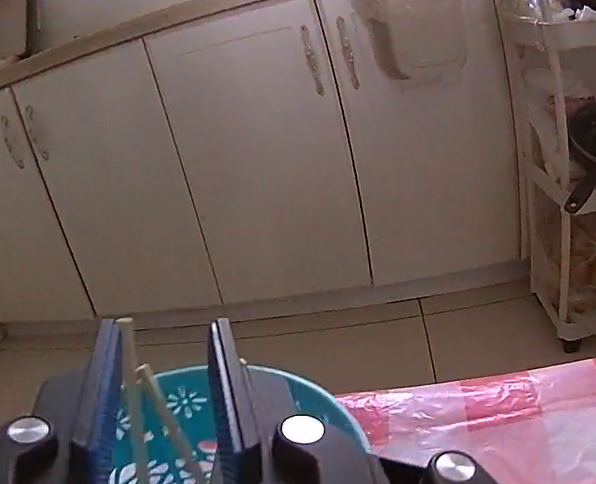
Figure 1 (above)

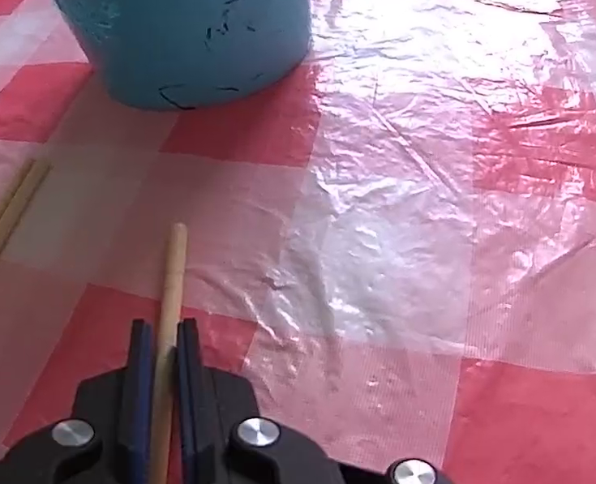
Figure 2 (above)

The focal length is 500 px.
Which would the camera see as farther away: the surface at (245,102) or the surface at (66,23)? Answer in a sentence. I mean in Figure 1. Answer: It would be the surface at (66,23).
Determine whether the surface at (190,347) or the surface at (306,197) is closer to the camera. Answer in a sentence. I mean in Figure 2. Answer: The surface at (190,347) is the nearer one.
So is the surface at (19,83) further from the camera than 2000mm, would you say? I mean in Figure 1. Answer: No
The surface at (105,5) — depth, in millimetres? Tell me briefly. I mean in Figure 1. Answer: 1403mm from the camera.
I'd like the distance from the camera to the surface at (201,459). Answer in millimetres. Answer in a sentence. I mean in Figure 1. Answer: It's roughly 187mm from the lens.
